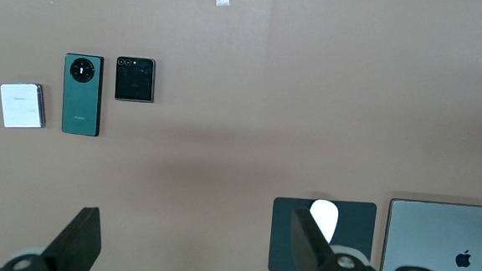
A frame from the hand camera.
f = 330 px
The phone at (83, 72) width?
2.9 inches

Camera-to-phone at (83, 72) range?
24.2 inches

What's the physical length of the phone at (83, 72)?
6.1 inches

